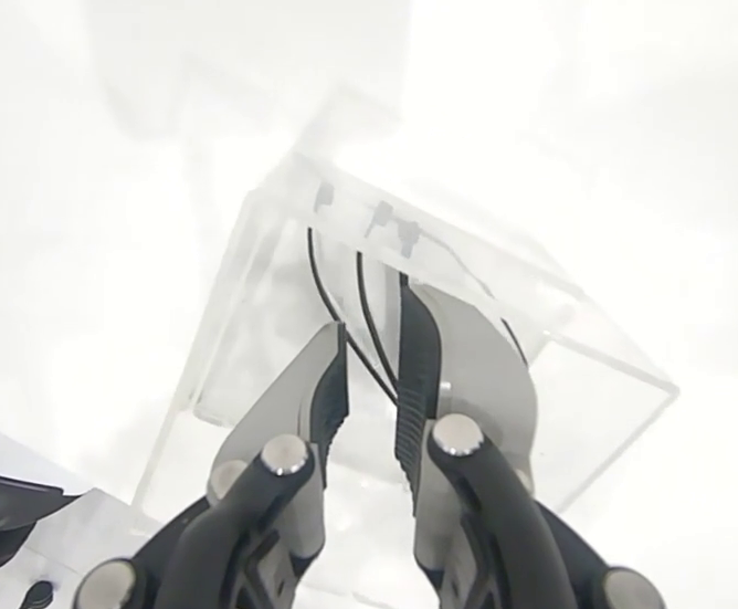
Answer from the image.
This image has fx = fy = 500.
**From where this photo was taken, how far away is the spot at pixel (310, 318), in cm? Tell me briefly.**
I'd estimate 14.1 centimeters.

**Between the spot at pixel (260, 338) and the spot at pixel (29, 90), which is at greater depth? Tell me briefly.**
Probably the spot at pixel (260, 338).

**At what distance from the camera does the spot at pixel (698, 2) appear, in cm? Tell me briefly.**
Maybe 10.8 centimeters.

**Say the depth of the spot at pixel (605, 113). (in cm) Tell me briefly.**
Somewhere near 11.8 centimeters.

**Need to know the nearer one: the spot at pixel (505, 599) or the spot at pixel (174, 232). Tell me briefly.**
The spot at pixel (505, 599) is closer to the camera.

**Find the real distance, not the image one, between the spot at pixel (310, 318) and the spot at pixel (174, 232). (in cm) Tell me briefly.**
That's roughly 4.3 centimeters.

